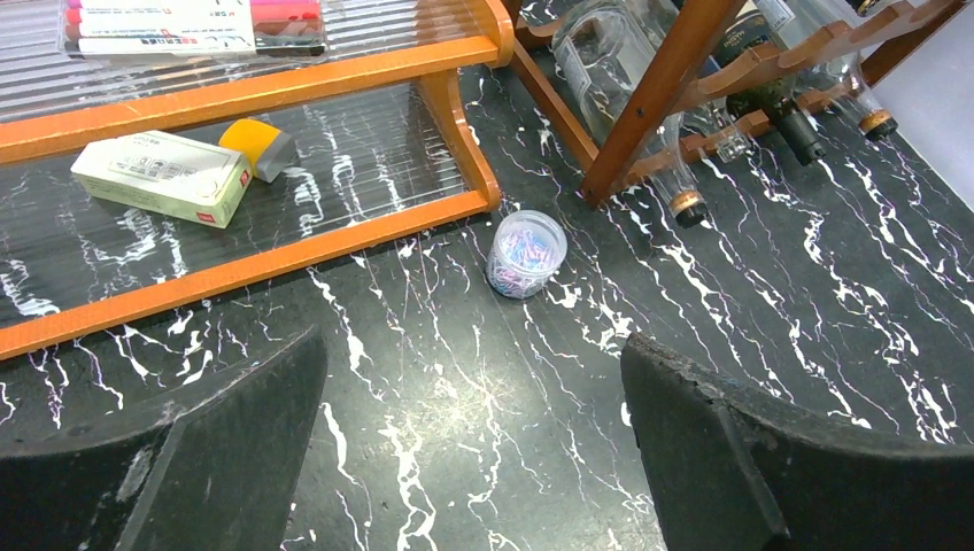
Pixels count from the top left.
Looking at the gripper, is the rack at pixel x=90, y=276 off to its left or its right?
left

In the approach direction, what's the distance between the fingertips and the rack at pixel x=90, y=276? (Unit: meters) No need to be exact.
0.17

